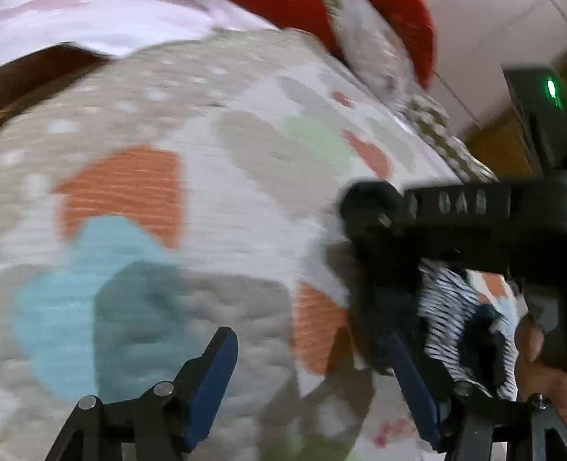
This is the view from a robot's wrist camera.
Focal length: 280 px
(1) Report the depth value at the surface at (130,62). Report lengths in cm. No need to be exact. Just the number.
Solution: 19
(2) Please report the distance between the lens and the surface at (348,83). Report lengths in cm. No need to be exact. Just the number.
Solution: 53
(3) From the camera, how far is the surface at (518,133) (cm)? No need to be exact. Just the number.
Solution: 198
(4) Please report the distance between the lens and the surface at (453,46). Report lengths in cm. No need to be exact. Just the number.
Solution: 148
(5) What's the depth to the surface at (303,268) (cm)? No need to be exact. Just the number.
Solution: 18
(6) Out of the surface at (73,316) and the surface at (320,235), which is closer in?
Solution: surface at (73,316)
